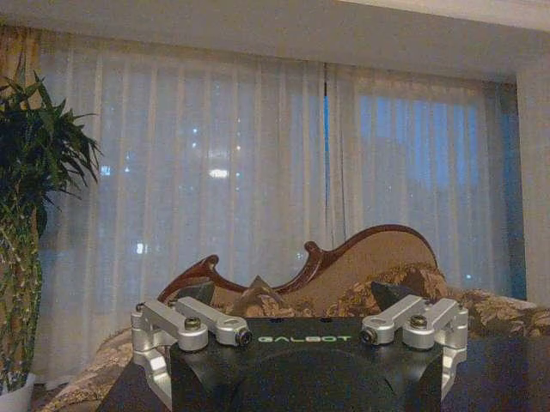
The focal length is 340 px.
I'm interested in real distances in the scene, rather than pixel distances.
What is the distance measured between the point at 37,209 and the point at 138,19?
126.6 centimetres

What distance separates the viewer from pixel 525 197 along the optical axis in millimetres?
2413

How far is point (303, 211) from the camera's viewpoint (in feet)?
8.656

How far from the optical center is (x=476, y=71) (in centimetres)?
259.7

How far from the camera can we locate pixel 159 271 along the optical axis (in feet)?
7.957

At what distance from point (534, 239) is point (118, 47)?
3.273 metres

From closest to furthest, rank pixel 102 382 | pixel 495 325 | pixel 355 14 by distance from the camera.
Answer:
pixel 102 382
pixel 495 325
pixel 355 14

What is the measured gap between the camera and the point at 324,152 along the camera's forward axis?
2.715 meters

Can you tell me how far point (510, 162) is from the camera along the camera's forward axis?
3.022 metres

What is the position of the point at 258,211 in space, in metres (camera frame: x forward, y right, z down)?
(2.590, -0.138, 0.010)

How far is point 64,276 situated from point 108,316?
1.316ft

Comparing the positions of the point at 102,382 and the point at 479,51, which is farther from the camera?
the point at 479,51

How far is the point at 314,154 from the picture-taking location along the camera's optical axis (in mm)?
2684

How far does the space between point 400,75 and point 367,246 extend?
174.2cm

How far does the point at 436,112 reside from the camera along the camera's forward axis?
2.961 metres

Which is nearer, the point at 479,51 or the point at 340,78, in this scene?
the point at 479,51

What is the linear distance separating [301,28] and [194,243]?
161.7cm

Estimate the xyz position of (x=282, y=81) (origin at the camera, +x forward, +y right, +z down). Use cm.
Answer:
(266.4, 4.7, -101.9)

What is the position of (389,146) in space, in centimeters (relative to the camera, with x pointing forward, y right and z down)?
(284.6, 95.4, -53.9)

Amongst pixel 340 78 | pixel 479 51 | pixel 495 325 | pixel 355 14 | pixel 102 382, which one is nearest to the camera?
pixel 102 382

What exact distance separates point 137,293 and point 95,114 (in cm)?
130.4

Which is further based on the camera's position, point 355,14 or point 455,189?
point 455,189

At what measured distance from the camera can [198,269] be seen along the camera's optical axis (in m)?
1.847
